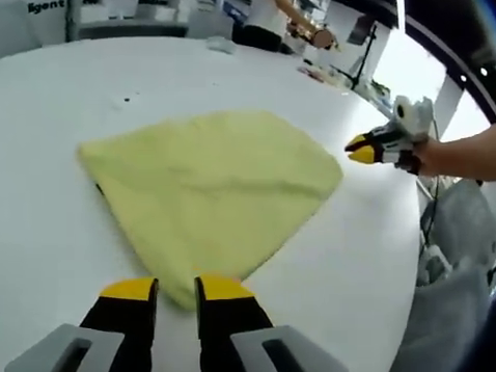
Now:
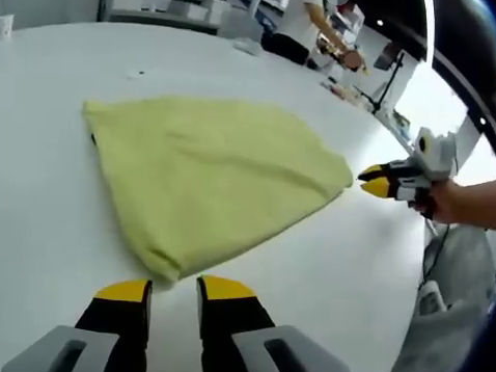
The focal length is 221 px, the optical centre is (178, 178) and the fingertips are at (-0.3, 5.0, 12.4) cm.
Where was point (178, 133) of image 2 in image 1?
[179, 166]
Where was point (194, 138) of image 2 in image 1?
[194, 169]
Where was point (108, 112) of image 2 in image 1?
[107, 156]
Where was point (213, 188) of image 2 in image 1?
[219, 219]
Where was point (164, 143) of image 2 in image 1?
[168, 181]
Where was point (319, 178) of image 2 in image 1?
[312, 183]
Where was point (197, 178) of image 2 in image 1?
[204, 211]
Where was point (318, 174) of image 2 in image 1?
[311, 179]
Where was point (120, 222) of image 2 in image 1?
[147, 270]
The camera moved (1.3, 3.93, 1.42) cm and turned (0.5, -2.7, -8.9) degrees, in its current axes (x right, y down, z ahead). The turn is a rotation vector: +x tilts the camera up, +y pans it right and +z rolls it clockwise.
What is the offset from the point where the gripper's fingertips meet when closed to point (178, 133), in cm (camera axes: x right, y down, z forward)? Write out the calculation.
In image 1: (179, 166)
Lens distortion: small
With the camera's turn undone = (179, 166) rotated by (-0.5, 2.7, 8.9) degrees = (191, 169)
Shift in y = 169 - 133 = 36 px
Pixels from centre = 169 - 178 = -9 px
Depth = (focal length * move down - pixels from centre * move ahead) / shift = (221 * 3.93 - (-9) * 1.42) / 36 = (868.53 - (-12.78)) / 36 = 881.31 / 36 = 24.5 cm
Right of the camera = (x - centre x) * depth / focal length = (178 - 178) * 24.5 / 221 = 0.0 cm
Down from the camera = (y - centre y) * depth / focal length = (133 - 178) * 24.5 / 221 = -5.0 cm
Offset = (right, down, depth) - fingertips = (0.0, -5.0, 24.5) - (-0.3, 5.0, 12.4) = (0.3, -10.0, 12.1) cm
Between the fingers? no
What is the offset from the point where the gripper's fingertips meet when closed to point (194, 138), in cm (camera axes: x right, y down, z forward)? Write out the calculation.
In image 1: (194, 169)
Lens distortion: small
With the camera's turn undone = (194, 169) rotated by (-0.5, 2.7, 8.9) degrees = (206, 174)
Shift in y = 174 - 138 = 36 px
Pixels from centre = 174 - 178 = -4 px
Depth = (focal length * move down - pixels from centre * move ahead) / shift = (221 * 3.93 - (-4) * 1.42) / 36 = (868.53 - (-5.68)) / 36 = 874.21 / 36 = 24.3 cm
Right of the camera = (x - centre x) * depth / focal length = (194 - 178) * 24.3 / 221 = 1.8 cm
Down from the camera = (y - centre y) * depth / focal length = (138 - 178) * 24.3 / 221 = -4.4 cm
Offset = (right, down, depth) - fingertips = (1.8, -4.4, 24.3) - (-0.3, 5.0, 12.4) = (2.1, -9.4, 11.9) cm
Between the fingers? no
